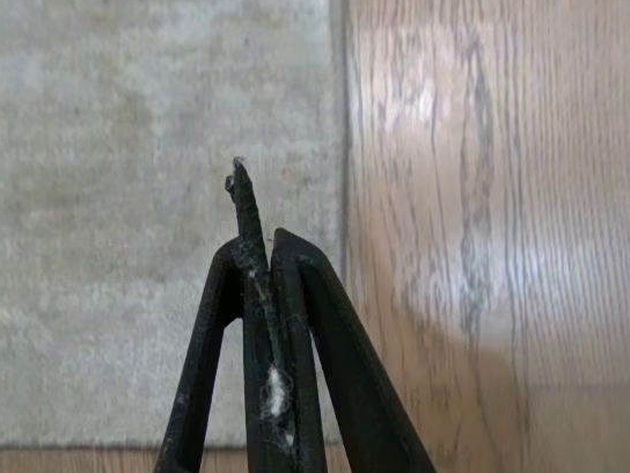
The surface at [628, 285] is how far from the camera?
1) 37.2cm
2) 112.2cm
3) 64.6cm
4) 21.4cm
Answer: 3
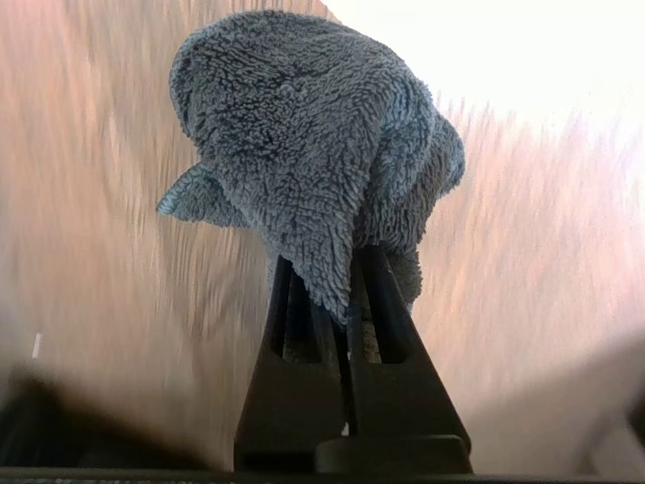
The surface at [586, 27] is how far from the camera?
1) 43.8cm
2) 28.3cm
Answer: 2
